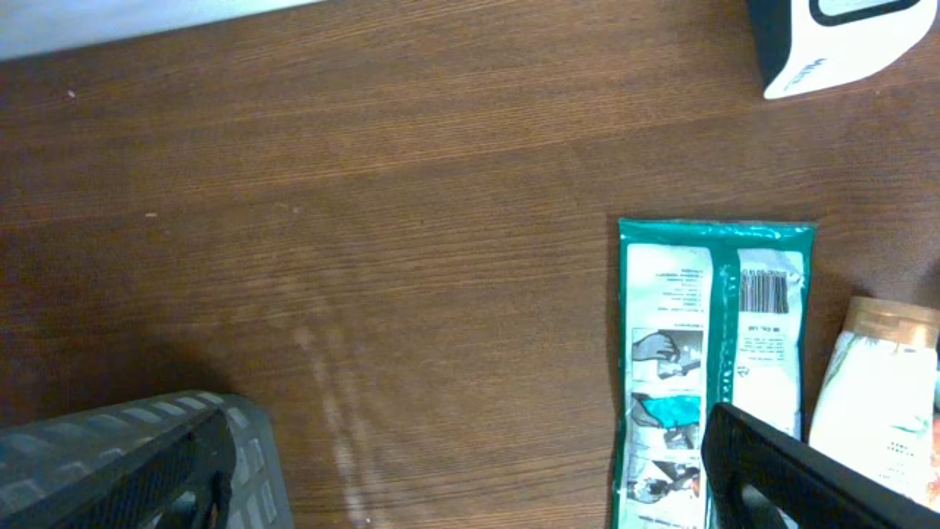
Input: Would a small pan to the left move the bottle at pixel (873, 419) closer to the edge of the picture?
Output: Yes.
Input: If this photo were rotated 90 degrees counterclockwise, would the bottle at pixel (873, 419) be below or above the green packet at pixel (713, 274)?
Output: Above.
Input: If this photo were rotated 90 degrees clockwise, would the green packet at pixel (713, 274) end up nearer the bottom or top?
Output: Bottom.
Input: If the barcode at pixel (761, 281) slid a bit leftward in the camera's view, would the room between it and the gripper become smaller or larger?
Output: Smaller.
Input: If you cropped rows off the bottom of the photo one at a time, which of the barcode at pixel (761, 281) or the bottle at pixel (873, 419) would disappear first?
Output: The bottle.
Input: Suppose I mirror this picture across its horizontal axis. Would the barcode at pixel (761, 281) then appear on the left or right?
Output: Right.
